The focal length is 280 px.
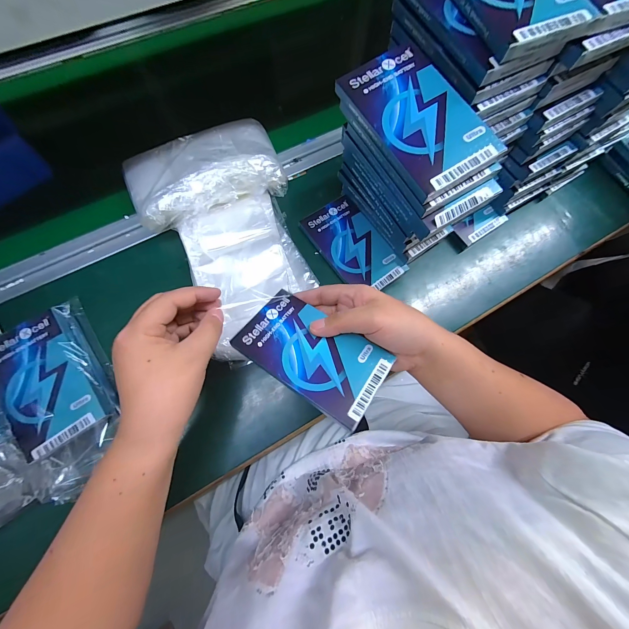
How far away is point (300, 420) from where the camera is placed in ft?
0.99

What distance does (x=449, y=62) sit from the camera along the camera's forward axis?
236 millimetres

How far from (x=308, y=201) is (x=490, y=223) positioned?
0.25 metres

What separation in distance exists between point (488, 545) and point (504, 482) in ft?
0.18

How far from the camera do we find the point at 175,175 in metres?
0.33

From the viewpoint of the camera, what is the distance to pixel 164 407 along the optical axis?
0.648ft

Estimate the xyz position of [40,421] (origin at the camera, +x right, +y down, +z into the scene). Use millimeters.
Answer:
(-267, 104, 273)

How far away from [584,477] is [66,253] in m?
0.55

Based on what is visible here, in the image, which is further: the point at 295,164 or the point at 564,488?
the point at 295,164

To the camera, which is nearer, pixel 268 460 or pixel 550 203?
pixel 268 460

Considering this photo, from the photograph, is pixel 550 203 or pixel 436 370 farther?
pixel 550 203

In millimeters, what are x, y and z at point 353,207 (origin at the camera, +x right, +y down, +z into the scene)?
(52, -142, 365)

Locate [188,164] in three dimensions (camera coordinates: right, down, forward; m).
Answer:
(-0.151, -0.182, 0.338)

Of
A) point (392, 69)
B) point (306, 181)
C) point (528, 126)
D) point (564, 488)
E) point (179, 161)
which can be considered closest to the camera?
point (564, 488)

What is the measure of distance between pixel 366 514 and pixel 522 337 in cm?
54.3

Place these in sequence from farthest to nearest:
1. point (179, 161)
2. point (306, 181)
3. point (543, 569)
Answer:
1. point (306, 181)
2. point (179, 161)
3. point (543, 569)

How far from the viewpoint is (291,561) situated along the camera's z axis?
0.19 meters

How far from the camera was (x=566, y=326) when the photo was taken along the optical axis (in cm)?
50.6

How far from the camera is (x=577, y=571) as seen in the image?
4.98 inches

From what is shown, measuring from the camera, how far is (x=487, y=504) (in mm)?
166

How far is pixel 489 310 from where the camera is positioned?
0.35 meters

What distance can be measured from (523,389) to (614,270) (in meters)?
0.48

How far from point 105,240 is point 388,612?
0.46 m
